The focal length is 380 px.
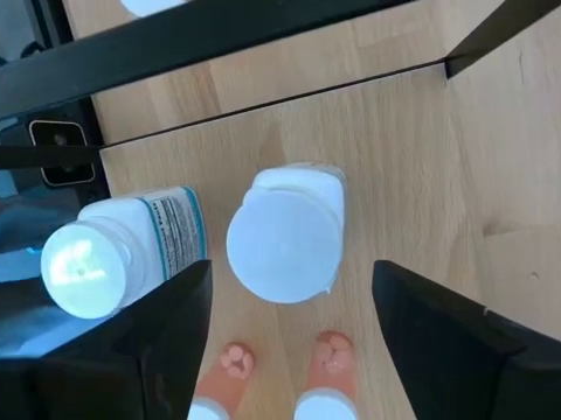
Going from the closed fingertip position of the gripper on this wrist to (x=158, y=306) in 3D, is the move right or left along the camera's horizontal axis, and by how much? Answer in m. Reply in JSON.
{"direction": "left", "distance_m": 0.029}

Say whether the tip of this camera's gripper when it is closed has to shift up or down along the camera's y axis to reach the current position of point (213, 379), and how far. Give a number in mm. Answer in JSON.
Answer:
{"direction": "down", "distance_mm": 75}

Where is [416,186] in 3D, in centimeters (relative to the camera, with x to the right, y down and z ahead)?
(6.9, -1.2, 19.6)

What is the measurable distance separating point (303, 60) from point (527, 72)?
0.127 m

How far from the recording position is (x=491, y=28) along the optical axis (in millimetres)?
121

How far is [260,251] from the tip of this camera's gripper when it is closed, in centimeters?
2.2

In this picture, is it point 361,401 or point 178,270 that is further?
point 361,401

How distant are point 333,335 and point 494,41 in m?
0.159

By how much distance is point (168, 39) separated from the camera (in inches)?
2.76

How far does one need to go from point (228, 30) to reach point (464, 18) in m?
0.202

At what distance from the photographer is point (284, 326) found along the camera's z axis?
223mm

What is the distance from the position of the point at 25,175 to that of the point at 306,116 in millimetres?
177

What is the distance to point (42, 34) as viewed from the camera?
268 mm

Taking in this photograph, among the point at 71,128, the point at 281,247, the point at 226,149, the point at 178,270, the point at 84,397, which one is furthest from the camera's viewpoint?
the point at 71,128

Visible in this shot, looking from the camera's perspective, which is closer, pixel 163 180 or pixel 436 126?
pixel 436 126

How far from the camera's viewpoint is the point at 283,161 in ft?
0.679

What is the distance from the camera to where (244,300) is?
0.740 ft

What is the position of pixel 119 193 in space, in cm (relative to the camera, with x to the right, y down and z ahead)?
(-9.9, -1.0, 22.9)

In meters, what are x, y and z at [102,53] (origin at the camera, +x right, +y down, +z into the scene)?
(-0.035, -0.031, 0.073)

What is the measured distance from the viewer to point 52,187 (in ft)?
0.754

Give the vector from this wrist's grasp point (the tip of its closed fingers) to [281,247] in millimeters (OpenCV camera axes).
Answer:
(-6, -6, 16)

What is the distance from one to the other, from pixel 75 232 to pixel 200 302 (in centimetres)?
8.4

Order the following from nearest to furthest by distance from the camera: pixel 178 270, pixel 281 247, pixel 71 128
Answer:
pixel 281 247
pixel 178 270
pixel 71 128

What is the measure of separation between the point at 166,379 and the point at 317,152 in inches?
6.09

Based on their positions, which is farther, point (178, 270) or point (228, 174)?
point (228, 174)

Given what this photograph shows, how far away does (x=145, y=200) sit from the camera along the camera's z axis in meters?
0.171

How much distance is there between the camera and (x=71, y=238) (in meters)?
0.143
